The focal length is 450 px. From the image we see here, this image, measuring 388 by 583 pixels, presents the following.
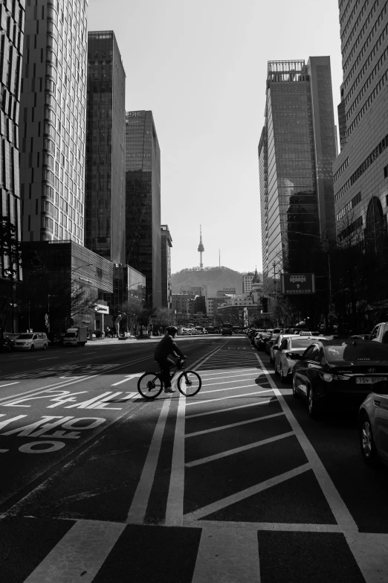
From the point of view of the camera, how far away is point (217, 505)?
13.5ft

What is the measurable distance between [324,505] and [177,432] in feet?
11.1

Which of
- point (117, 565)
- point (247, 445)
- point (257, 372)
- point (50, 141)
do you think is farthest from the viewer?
point (50, 141)

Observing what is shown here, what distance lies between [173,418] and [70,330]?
139ft

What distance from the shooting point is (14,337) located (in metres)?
44.1

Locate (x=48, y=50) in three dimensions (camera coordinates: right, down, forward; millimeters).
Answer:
(-25930, -42974, 79812)

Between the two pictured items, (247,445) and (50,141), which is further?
(50,141)

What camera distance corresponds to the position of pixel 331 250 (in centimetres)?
3631

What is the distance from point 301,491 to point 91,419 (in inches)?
183

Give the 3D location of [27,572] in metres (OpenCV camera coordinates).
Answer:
(-1.09, 1.84, 2.92)

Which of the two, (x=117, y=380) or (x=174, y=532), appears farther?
(x=117, y=380)

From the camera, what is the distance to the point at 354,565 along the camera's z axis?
9.86 ft

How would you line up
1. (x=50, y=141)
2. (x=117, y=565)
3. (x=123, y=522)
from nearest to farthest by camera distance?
(x=117, y=565) < (x=123, y=522) < (x=50, y=141)

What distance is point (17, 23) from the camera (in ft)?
206

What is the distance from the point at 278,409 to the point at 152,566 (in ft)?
21.8

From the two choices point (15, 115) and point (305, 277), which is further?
point (15, 115)

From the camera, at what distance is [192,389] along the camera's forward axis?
11992 mm

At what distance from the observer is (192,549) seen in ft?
10.6

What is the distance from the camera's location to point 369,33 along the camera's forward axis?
69500mm

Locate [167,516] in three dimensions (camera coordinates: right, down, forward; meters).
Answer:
(-0.23, 1.93, 3.85)

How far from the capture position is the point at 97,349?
38.2 meters

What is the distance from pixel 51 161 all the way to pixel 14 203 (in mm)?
20216

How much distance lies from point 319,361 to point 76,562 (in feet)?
20.7
